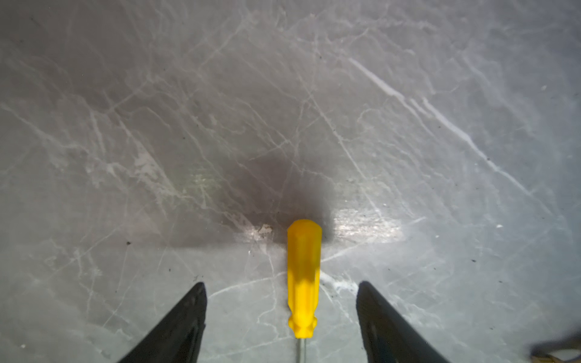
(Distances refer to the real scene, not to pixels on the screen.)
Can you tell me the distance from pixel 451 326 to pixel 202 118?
0.200 metres

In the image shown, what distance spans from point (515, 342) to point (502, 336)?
0.012 metres

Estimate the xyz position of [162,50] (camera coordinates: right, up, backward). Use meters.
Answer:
(-0.055, 0.054, -0.092)

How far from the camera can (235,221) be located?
0.114 metres

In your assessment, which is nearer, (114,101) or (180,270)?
(114,101)

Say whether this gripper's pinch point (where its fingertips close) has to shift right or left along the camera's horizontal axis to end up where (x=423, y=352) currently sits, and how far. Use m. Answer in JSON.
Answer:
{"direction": "right", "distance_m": 0.041}

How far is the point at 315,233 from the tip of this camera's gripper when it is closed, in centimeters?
3.1

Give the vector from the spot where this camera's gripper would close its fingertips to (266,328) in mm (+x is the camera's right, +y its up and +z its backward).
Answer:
(-12, -42, -41)

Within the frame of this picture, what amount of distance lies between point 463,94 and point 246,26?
10.8 cm

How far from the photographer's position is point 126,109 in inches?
3.85

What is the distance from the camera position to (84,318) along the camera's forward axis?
0.426 feet

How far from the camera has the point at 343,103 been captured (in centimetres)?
9.9

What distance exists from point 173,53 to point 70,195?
90mm

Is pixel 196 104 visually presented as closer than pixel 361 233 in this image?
Yes

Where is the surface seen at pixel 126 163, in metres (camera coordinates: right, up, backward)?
(-0.081, 0.007, -0.105)

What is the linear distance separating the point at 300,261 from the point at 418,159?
79 millimetres

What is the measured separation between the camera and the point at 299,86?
9.7 cm

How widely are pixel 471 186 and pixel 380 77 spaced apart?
0.254ft

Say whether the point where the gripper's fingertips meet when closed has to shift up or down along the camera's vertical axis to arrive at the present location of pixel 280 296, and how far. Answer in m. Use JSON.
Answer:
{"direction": "down", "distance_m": 0.019}

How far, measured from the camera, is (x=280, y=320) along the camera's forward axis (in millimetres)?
133

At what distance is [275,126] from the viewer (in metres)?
0.101

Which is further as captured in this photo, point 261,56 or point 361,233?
point 361,233

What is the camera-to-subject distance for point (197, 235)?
11.6 cm

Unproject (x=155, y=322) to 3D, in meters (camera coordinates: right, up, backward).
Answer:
(-0.084, -0.088, -0.132)

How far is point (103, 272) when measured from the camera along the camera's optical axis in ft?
0.398
